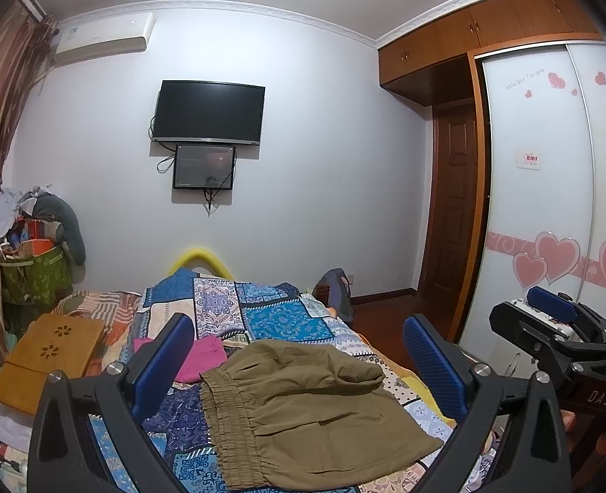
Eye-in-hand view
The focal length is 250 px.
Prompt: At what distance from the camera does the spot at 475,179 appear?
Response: about 175.7 centimeters

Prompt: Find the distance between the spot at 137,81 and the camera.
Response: about 117.2 centimeters

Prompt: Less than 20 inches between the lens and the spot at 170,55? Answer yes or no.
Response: no

